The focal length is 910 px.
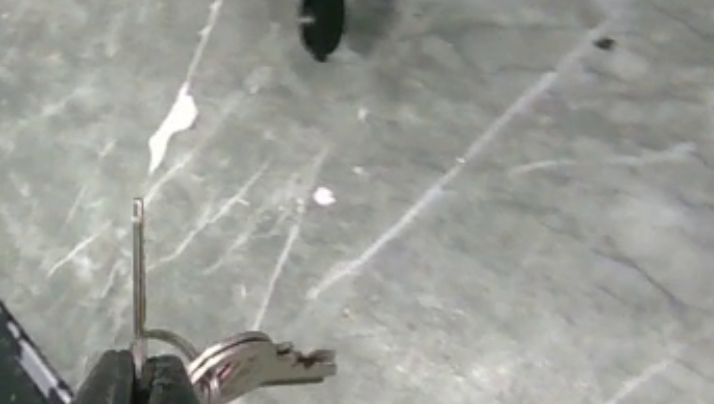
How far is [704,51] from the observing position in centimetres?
23.2

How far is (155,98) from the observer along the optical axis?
0.355 m

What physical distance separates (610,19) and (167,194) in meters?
0.173

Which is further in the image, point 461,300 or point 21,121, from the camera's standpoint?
point 21,121

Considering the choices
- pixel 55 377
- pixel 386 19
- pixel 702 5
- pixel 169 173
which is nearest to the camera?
pixel 702 5

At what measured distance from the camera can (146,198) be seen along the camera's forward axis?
352 millimetres

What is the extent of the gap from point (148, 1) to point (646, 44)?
0.663 feet

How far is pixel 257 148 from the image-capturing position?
317 mm

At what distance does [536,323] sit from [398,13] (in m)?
0.103

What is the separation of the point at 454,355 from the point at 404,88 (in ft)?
0.265

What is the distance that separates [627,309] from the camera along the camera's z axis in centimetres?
23.4

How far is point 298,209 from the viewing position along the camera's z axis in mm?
302

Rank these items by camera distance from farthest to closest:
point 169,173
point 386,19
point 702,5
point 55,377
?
point 55,377
point 169,173
point 386,19
point 702,5

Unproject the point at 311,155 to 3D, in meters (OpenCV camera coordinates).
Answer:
(-0.016, -0.015, 0.302)

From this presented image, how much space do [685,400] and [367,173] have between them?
11.1 cm

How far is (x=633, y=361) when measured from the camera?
232mm

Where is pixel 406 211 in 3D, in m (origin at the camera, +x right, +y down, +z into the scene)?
(0.014, 0.003, 0.277)

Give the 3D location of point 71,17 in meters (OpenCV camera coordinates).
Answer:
(-0.129, -0.084, 0.398)

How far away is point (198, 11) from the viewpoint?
1.131 ft

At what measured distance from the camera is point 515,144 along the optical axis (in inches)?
10.15

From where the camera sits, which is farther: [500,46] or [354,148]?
[354,148]

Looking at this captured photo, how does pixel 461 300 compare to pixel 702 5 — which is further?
pixel 461 300
